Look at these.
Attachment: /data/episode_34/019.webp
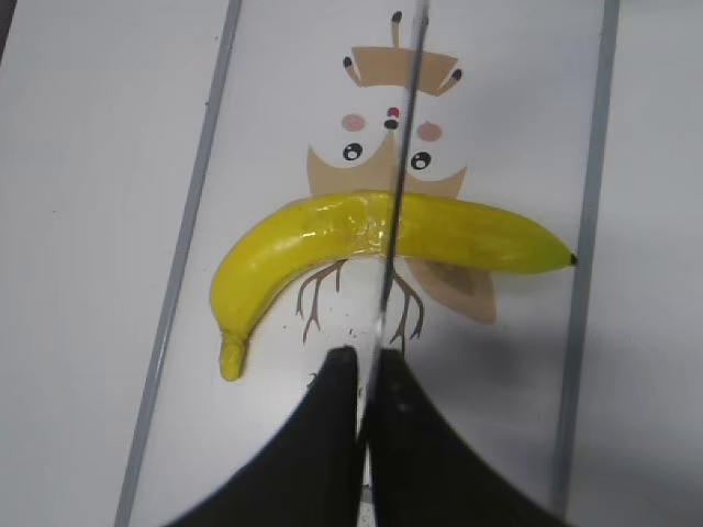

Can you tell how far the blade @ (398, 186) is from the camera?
around 26 centimetres
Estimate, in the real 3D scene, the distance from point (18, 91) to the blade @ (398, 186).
around 24 centimetres
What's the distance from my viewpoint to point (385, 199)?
around 26 centimetres
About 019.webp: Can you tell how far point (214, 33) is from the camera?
around 31 centimetres
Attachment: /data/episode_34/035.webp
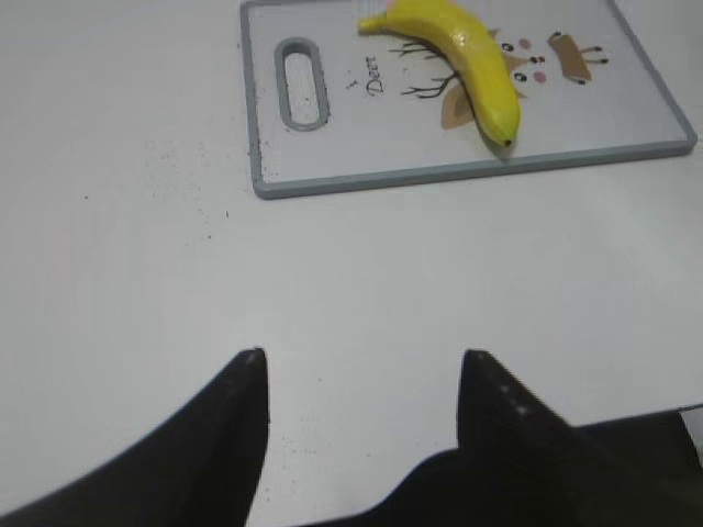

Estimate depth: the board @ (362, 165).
around 42 centimetres
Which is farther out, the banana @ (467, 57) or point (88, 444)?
the banana @ (467, 57)
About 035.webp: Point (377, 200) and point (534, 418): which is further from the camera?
point (377, 200)
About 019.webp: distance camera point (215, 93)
around 30 centimetres
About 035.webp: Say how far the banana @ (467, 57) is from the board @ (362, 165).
around 13 centimetres
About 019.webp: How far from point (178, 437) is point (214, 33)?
around 22 centimetres
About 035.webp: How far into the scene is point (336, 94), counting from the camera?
around 46 centimetres
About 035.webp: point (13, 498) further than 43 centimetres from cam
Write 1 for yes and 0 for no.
0
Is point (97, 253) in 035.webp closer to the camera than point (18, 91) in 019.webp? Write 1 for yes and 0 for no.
0
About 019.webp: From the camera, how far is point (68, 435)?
around 30 centimetres
